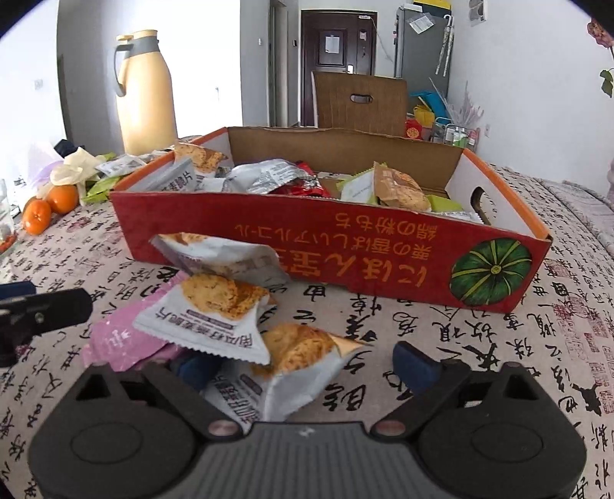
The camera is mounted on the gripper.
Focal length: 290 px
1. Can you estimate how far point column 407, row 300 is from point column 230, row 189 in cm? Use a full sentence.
Point column 230, row 189 and point column 407, row 300 are 15.4 centimeters apart.
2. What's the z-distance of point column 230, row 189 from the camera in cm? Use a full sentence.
Seen from the camera, point column 230, row 189 lies at a depth of 20.6 centimeters.
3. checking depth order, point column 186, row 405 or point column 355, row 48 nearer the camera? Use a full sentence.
Point column 186, row 405 and point column 355, row 48 differ in depth, and the closer of them is point column 186, row 405.
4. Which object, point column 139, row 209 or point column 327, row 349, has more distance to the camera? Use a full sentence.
As for point column 139, row 209 and point column 327, row 349, the farther away is point column 139, row 209.
